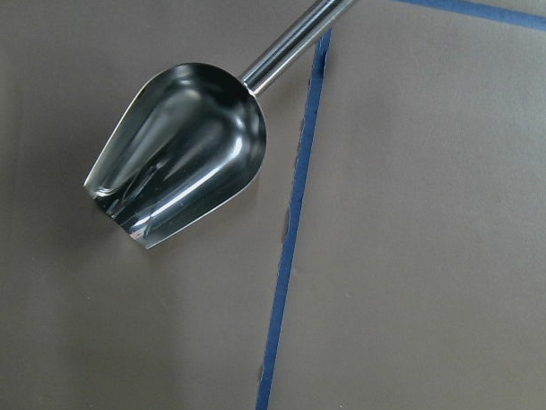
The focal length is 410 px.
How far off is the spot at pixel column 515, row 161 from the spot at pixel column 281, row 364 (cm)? 26.0
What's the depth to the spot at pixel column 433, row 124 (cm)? 33.7
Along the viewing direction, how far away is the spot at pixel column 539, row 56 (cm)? 33.7
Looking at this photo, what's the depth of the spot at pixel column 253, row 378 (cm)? 35.4
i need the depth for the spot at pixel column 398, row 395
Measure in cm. 36.5
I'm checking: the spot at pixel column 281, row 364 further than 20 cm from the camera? Yes.
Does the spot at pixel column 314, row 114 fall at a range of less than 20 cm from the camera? No.
